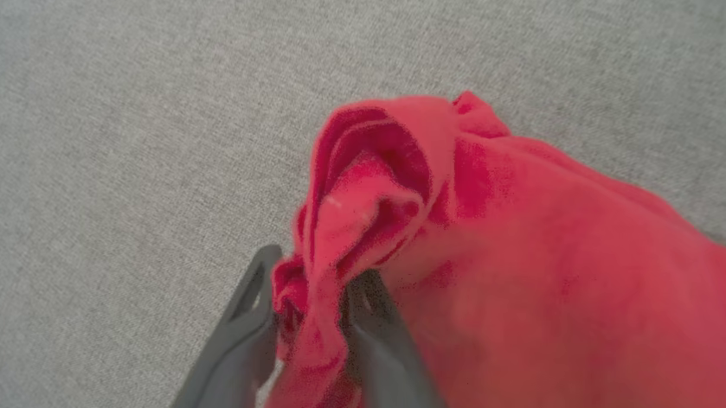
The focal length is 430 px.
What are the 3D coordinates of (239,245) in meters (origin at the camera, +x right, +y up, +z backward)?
(-0.046, -0.015, -0.155)

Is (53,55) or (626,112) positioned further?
(53,55)

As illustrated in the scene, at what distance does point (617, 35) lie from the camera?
15.2 centimetres

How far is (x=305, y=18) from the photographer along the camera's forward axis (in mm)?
172

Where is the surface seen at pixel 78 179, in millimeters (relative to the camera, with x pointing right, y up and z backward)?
(-126, 11, -175)

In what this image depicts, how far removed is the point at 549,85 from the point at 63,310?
207mm

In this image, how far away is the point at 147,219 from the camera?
0.538 ft

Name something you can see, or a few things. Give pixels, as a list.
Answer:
- garment [531, 263]

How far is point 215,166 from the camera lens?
0.535 ft

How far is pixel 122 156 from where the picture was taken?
172 mm

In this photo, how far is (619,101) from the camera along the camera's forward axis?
0.146 m

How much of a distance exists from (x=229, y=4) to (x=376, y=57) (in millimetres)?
75

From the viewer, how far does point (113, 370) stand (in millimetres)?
157

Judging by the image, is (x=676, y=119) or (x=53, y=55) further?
(x=53, y=55)

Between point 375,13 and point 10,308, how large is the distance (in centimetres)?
20.4

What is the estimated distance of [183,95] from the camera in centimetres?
17.3

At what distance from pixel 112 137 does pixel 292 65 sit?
0.087 m
